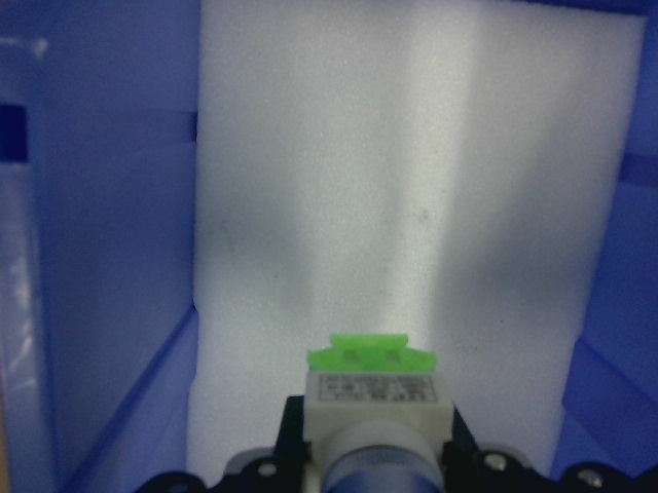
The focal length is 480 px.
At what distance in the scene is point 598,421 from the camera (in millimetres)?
220

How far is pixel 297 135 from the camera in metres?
0.211

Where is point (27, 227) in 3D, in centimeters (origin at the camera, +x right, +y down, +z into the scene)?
(-6.3, -0.4, 9.7)

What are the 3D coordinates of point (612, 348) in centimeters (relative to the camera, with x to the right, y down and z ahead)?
(12.7, 4.7, 21.6)

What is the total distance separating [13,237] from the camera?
97mm

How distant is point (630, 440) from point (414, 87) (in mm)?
177

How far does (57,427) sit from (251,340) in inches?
4.91

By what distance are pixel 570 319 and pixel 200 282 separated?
0.183 metres

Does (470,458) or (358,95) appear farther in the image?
(358,95)

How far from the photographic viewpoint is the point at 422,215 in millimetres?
223

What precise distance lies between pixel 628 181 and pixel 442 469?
0.161 meters

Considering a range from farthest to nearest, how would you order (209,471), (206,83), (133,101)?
(209,471), (206,83), (133,101)

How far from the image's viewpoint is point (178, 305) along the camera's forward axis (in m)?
0.203

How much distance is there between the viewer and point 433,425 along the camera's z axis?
125mm

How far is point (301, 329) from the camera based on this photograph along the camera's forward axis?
0.769 feet

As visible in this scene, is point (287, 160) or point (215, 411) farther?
point (215, 411)

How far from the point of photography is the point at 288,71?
0.204 m

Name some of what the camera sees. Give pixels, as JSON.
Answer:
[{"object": "button", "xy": [371, 358]}]
